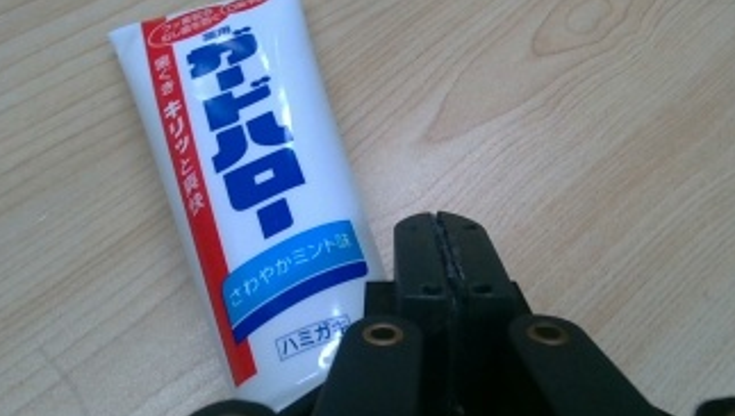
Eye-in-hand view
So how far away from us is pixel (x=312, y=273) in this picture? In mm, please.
100 millimetres.
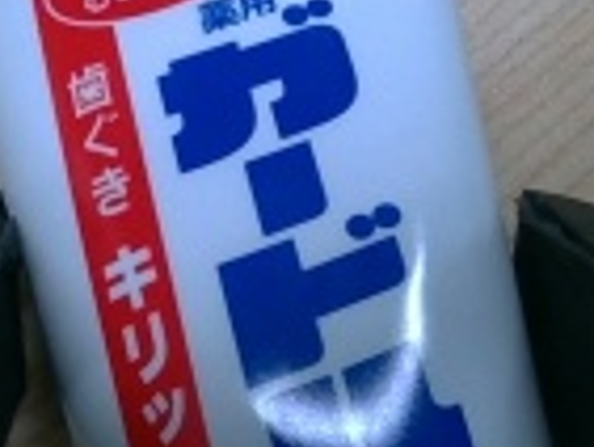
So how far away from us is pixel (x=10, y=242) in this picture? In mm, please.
80 millimetres.
